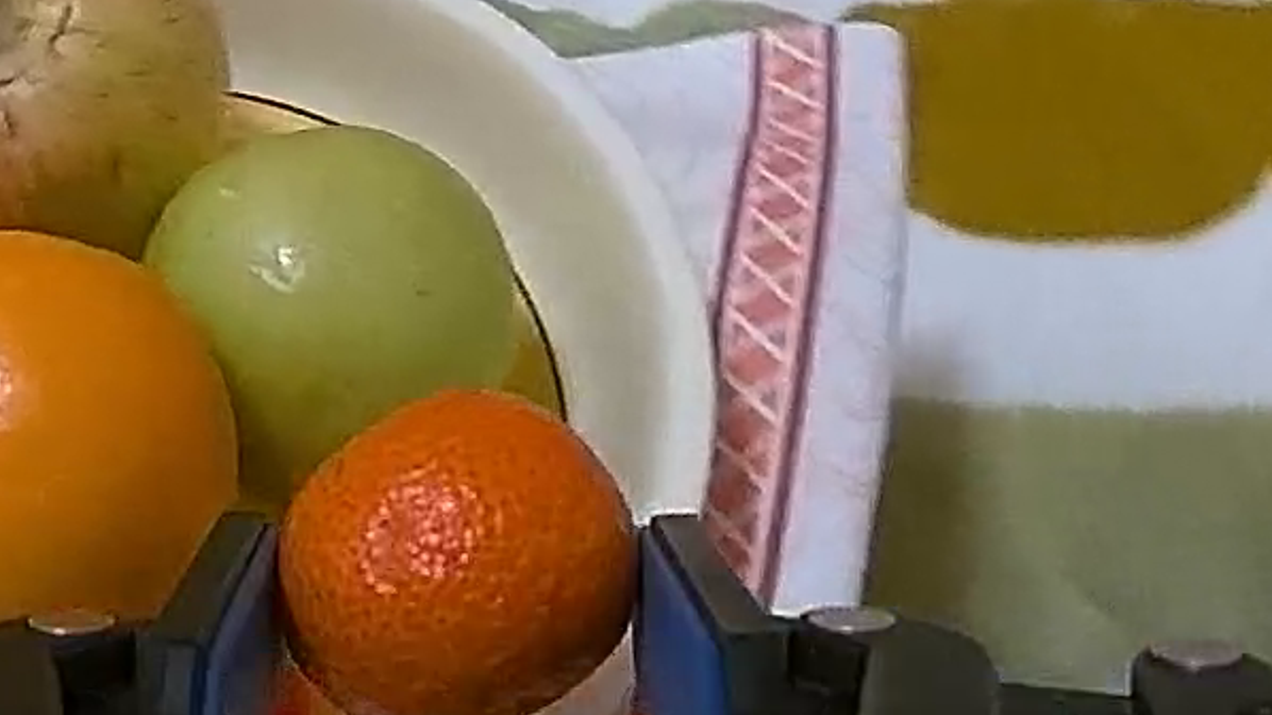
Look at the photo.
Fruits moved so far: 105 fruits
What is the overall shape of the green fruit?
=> Round
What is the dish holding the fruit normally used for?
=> Holding or serving food
The small mandarin at (460,560) — how wide is it in reality?
=> Just about 0.031 metres.
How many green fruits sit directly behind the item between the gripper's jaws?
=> There is one green fruit there.
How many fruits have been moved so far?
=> So far, 105 fruits have been moved.
